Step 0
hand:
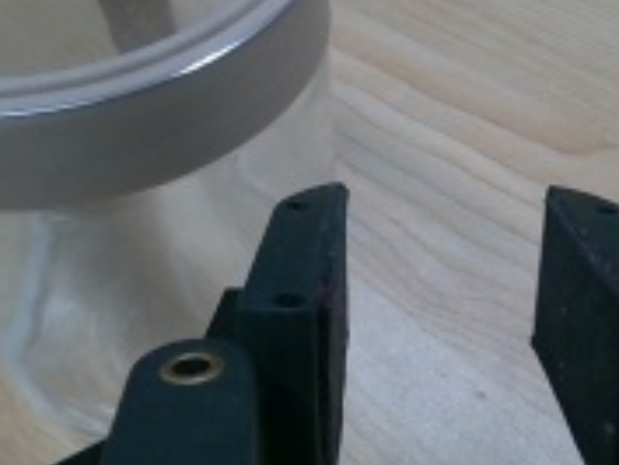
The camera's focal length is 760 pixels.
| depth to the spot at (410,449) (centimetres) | 15.6 |
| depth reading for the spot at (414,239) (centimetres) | 19.2 |
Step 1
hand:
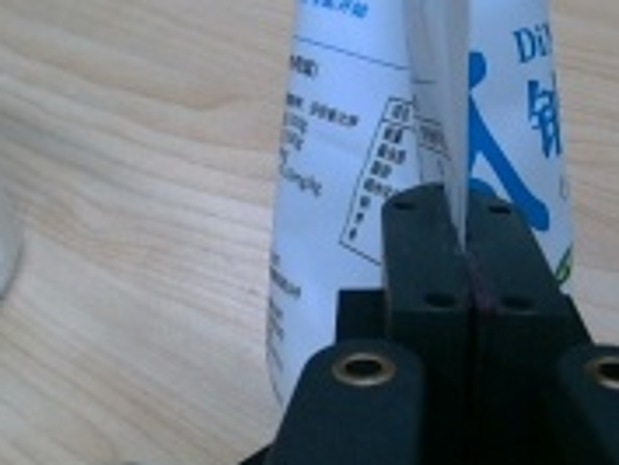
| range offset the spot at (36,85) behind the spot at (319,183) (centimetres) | 15.7 |
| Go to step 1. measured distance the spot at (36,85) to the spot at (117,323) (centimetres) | 11.9 |
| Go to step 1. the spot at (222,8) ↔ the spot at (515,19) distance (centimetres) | 22.9 |
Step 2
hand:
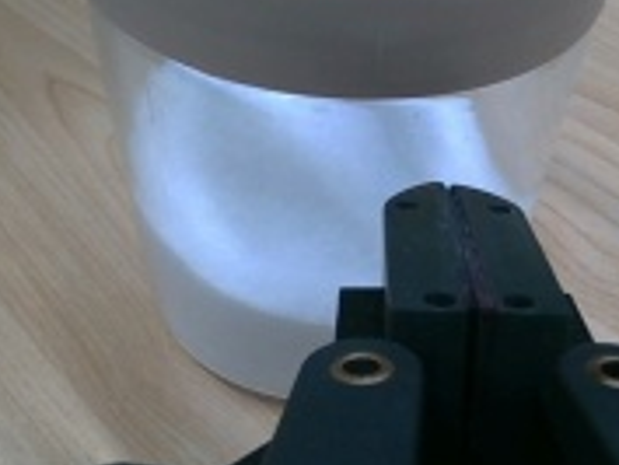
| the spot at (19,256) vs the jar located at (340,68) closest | jar located at (340,68) |
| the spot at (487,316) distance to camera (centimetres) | 7.7 |
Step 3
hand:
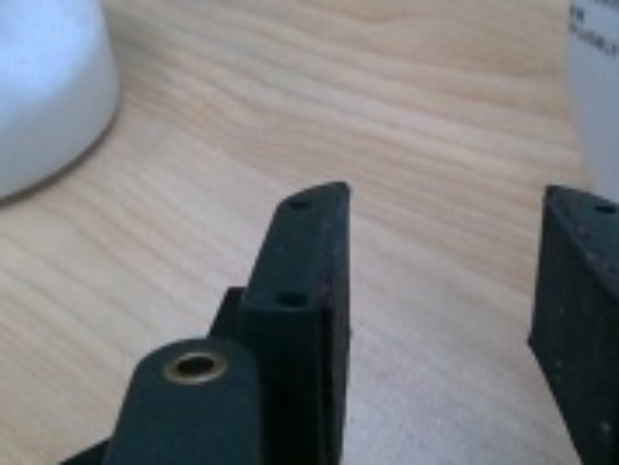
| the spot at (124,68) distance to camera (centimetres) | 22.0 |
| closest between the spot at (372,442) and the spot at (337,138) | spot at (372,442) |
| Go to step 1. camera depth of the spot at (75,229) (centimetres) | 25.8 |
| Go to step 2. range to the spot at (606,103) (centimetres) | 21.4 |
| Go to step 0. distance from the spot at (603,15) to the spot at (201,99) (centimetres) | 19.8 |
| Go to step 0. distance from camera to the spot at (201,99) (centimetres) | 9.8 |
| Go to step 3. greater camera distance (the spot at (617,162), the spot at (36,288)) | spot at (36,288) |
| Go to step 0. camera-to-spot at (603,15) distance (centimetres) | 24.9 |
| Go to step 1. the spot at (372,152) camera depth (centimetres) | 14.0 |
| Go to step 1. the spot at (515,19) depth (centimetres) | 11.2 |
